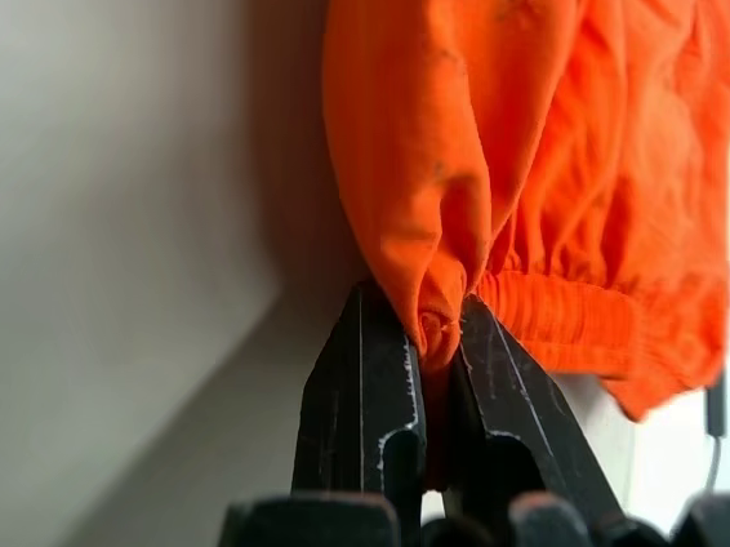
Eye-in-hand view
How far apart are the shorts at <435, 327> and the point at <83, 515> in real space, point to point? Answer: 58 mm.
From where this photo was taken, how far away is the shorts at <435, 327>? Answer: 69 mm.
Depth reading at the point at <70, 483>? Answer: 73 mm.
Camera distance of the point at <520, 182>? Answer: 80 mm.
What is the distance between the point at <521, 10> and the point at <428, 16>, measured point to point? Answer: 18 mm.
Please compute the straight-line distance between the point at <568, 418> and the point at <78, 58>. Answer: 79 mm.
